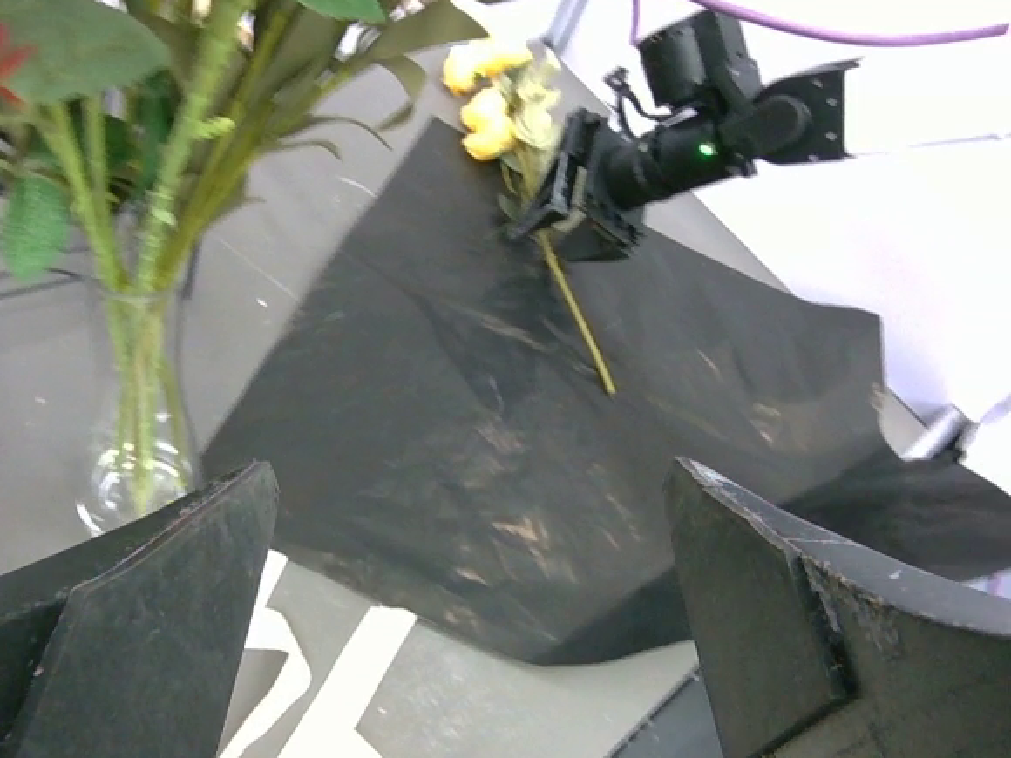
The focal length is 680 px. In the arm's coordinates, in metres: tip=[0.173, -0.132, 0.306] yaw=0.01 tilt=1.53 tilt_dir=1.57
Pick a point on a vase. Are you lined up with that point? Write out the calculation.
Vase: at (142, 462)
Where the gripper would land if it went straight down: (292, 736)
Error right in the picture ≈ -0.106 m
Error up in the picture ≈ 0.111 m
Picture right, in the arm's axes = (cos(yaw), sin(yaw)) = (cos(0.01), sin(0.01)) = (1.000, 0.010)
Picture up, in the arm's axes = (-sin(yaw), cos(yaw)) = (-0.010, 1.000)
Move = error right × picture right + error up × picture up = -0.106 × (1.000, 0.010) + 0.111 × (-0.010, 1.000) = (-0.107, 0.110) m
New position = tip + move = (0.173, -0.132) + (-0.107, 0.110) = (0.066, -0.022) m
Distance to move = √((-0.107)² + 0.110²) = 0.153 m
Lined up (within 0.02 m)? 0.153 ≥ 0.02, so no
